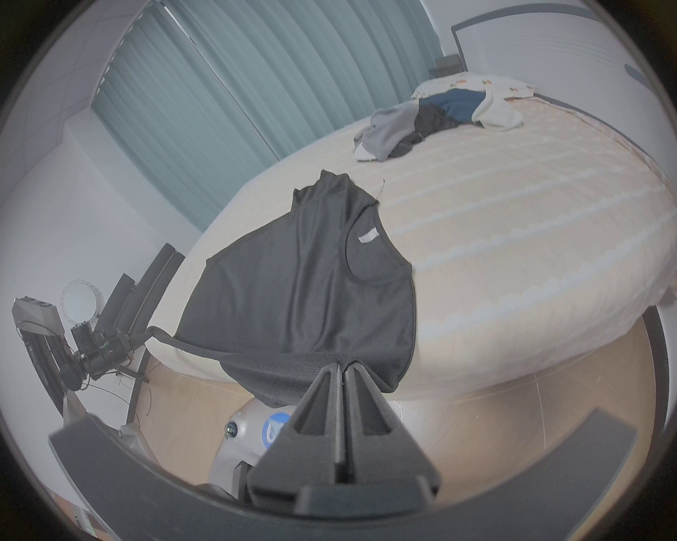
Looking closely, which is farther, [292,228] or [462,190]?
[292,228]

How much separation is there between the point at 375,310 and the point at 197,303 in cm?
50.1

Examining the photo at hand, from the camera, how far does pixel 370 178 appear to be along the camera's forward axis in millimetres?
396

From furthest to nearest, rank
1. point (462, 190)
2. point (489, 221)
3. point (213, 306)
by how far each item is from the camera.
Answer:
point (213, 306) → point (462, 190) → point (489, 221)

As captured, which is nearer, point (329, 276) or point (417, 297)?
point (417, 297)

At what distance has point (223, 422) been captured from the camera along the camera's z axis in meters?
0.631

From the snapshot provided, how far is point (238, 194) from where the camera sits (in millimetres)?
1259

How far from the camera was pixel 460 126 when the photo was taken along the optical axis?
15.23 inches

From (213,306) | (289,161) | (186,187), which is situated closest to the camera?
(213,306)

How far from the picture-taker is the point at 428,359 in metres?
0.159

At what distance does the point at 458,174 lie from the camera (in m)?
0.272

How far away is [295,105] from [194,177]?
140.5cm

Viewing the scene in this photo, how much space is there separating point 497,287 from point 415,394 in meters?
0.161

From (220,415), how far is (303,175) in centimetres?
118.7

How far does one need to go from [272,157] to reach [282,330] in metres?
1.810

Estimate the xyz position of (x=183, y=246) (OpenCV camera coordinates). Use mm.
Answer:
(-2044, -324, 1949)

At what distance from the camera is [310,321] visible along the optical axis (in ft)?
0.771

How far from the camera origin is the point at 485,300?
0.491ft

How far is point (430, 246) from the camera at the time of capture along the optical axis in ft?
0.715

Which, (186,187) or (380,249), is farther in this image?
(186,187)

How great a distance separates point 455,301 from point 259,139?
1.925 metres

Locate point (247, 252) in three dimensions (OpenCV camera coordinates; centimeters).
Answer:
(-24.0, -4.8, 45.2)

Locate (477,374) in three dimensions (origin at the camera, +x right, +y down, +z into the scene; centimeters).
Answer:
(15.2, 11.4, 15.3)
